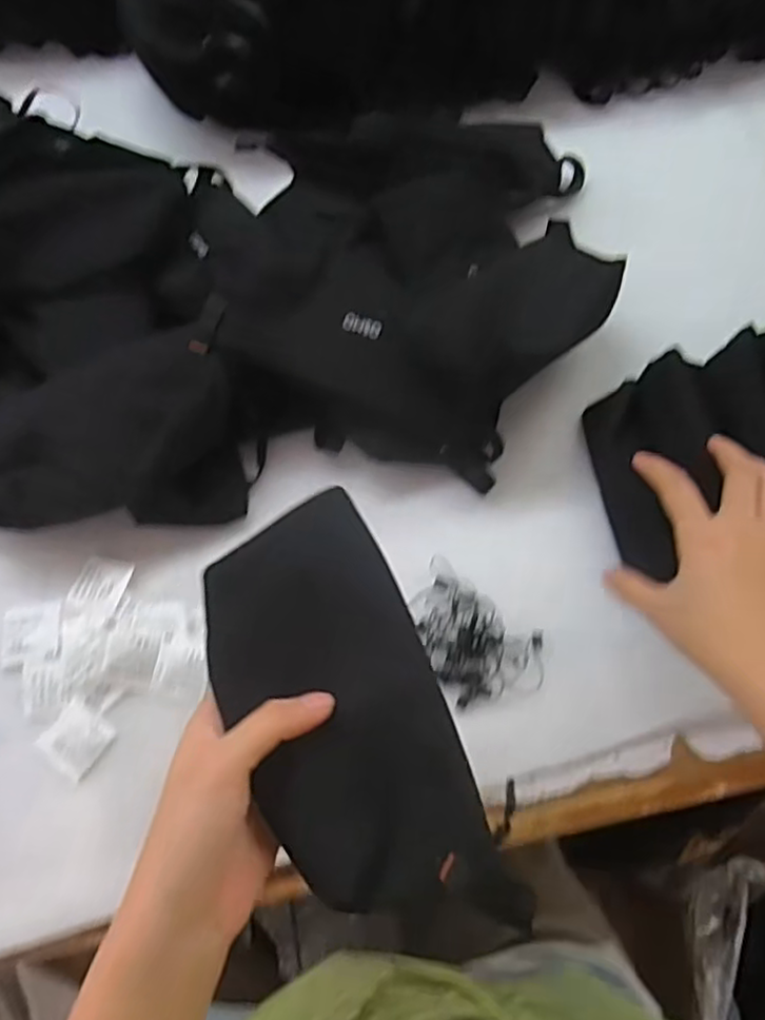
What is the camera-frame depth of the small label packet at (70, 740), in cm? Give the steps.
Edge pixels: (100, 712), (53, 767)
Physical size across the view: about 4.8 cm
Size in pixels = sqrt((100 - 53)^2 + (767 - 712)^2) = 72 px
Focal length: about 720 px
Distance from the camera = focal length * physical size / size in pixels = 720 * 4.8 / 72 = 48.0 cm
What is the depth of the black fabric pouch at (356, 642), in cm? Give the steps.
Edge pixels: (336, 488), (524, 931)
Physical size across the view: about 22.1 cm
Size in pixels = sqrt((524 - 336)^2 + (931 - 488)^2) = 481 px
Distance from the camera = focal length * physical size / size in pixels = 720 * 22.1 / 481 = 33.1 cm
